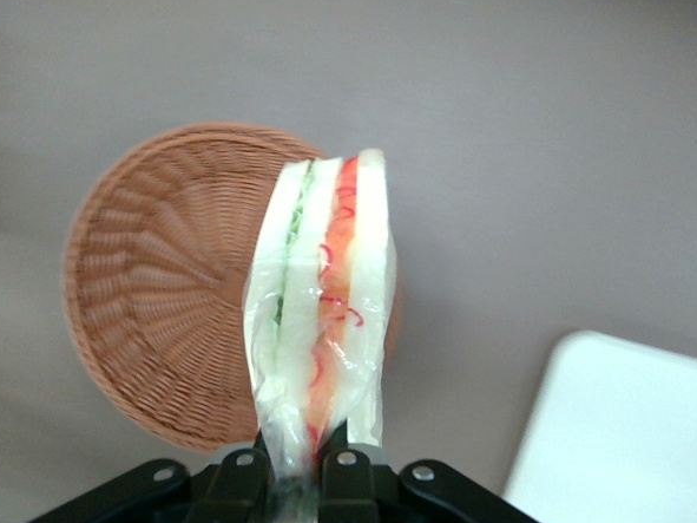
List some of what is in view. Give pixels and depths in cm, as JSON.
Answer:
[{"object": "basket", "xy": [152, 293], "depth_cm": 43.6}, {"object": "wrapped sandwich", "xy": [323, 305], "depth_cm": 14.1}]

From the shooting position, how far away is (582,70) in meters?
0.417

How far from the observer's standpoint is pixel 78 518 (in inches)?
3.61

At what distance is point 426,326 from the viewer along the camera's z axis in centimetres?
44.6

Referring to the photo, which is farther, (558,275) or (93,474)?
(93,474)

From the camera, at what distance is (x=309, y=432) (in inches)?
4.92

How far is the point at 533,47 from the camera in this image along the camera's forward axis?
416mm

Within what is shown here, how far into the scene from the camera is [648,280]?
0.435 metres

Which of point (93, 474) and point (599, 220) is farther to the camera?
point (93, 474)

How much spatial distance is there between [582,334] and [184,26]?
472 millimetres

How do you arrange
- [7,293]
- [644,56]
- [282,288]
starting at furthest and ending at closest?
[7,293]
[644,56]
[282,288]

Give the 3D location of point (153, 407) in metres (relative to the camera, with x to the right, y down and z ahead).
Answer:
(-0.181, 0.136, 0.417)

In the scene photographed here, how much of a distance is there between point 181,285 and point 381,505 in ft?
1.219

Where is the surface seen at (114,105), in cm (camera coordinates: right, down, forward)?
(-22.0, -14.7, 43.1)

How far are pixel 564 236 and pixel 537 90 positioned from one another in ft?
0.448

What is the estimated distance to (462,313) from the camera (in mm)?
444

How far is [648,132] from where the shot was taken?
421mm

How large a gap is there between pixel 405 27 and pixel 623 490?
499 mm
